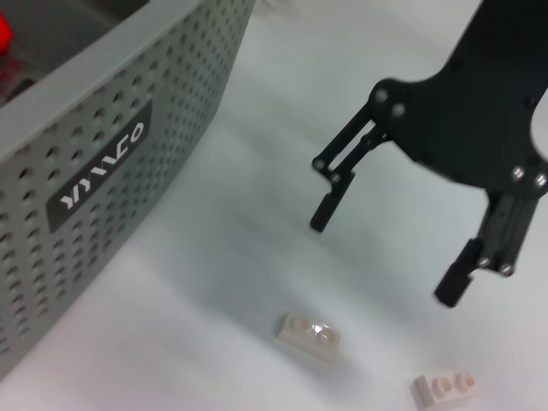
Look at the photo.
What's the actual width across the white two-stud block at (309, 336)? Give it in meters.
I'd say 0.017 m.
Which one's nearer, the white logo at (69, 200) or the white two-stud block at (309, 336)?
Closer: the white logo
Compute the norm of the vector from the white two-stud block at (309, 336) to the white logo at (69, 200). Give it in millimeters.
The distance is about 151 mm.
